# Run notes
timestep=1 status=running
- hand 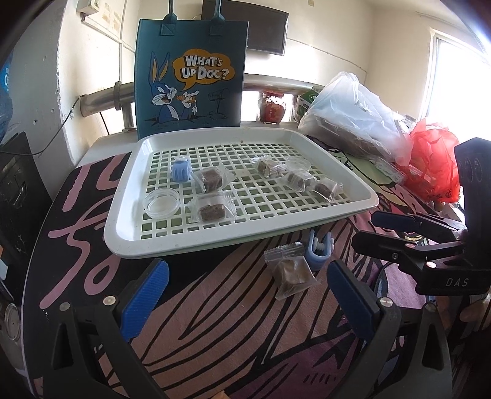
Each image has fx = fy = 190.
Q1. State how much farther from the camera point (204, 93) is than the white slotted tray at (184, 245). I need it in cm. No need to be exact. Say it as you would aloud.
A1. Twenty-five centimetres.

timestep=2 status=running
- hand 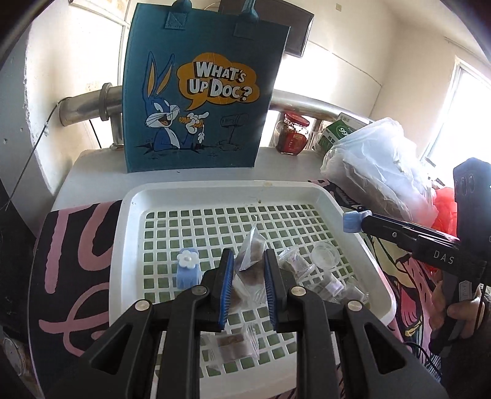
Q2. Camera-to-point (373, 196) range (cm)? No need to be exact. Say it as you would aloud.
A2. Thirty-four centimetres.

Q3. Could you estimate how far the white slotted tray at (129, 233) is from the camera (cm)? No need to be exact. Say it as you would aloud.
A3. Eighteen centimetres.

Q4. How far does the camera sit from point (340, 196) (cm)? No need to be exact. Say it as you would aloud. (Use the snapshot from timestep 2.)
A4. Thirty-seven centimetres.

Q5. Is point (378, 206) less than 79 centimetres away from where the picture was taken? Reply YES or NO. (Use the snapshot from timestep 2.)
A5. YES.

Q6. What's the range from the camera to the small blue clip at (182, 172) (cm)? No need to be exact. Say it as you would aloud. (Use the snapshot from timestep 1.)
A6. Twenty-two centimetres.

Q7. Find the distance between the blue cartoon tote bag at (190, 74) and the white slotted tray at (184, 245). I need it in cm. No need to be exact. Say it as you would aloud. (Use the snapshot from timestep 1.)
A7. Thirty-nine centimetres.

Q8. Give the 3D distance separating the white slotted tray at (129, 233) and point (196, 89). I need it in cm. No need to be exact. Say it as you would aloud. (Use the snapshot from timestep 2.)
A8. Twenty-four centimetres.

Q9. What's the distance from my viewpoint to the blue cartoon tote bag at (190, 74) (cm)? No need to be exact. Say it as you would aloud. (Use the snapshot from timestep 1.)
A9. Thirty-four centimetres.

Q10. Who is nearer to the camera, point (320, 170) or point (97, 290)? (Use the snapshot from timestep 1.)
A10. Point (97, 290).

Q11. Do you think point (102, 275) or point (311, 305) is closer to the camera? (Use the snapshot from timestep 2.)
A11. Point (311, 305).

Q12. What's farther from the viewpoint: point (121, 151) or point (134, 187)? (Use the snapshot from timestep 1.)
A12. Point (121, 151).

